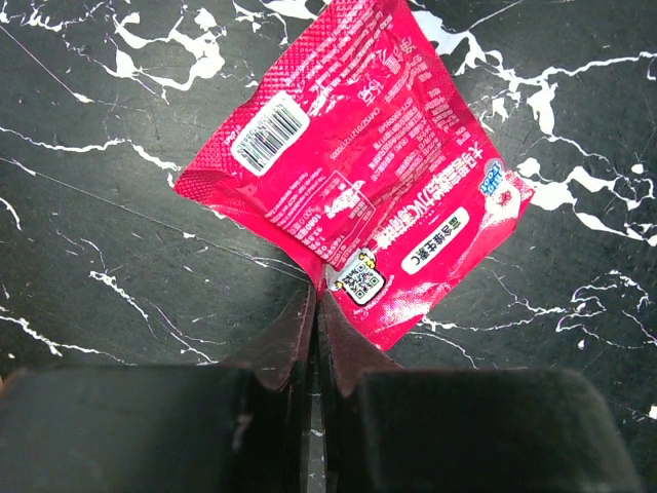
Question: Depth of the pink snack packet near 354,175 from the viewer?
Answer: 0.123 m

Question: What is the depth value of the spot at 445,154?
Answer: 0.139 m

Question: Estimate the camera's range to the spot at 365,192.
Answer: 0.127 m

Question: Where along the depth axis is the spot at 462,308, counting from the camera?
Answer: 0.156 m

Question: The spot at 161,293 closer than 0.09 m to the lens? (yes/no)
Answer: no

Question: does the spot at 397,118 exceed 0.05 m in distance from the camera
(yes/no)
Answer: yes

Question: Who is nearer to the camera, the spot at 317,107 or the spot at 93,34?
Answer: the spot at 317,107

